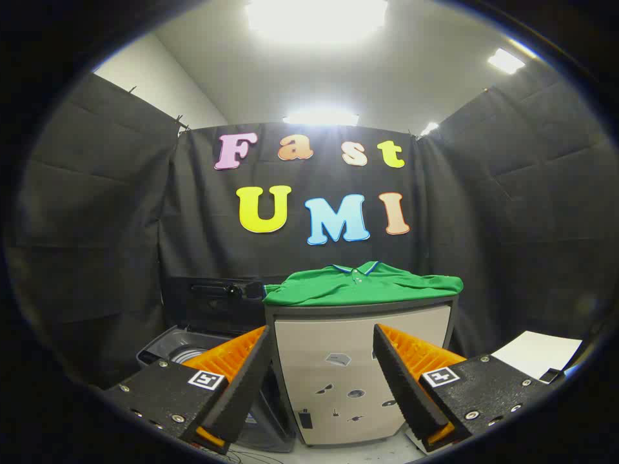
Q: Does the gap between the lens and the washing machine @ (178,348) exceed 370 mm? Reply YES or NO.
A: YES
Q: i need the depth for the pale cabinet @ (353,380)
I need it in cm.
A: 31.9 cm
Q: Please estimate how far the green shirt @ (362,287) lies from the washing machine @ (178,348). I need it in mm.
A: 689 mm
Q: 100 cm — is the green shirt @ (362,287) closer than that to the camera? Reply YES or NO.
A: YES
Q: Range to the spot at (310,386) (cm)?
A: 32.4 cm
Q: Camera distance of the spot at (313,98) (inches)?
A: 90.3 in
